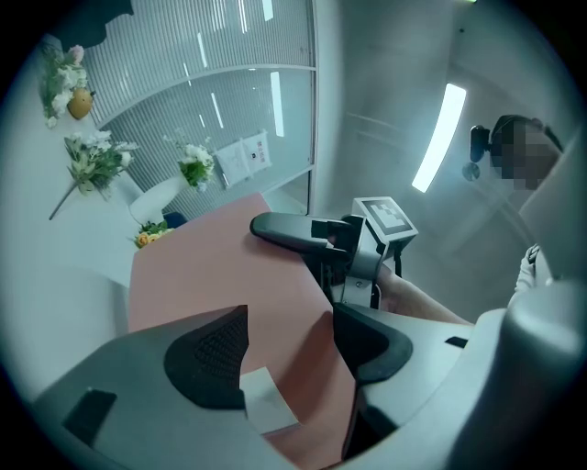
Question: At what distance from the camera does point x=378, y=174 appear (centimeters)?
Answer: 200 centimeters

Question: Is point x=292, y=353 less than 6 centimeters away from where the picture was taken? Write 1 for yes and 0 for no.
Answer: 0

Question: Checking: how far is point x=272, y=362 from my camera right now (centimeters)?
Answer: 8 centimeters

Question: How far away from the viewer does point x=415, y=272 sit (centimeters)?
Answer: 194 centimeters

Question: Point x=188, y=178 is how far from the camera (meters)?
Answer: 0.41 meters

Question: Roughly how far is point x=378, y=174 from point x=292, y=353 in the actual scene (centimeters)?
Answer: 267 centimeters

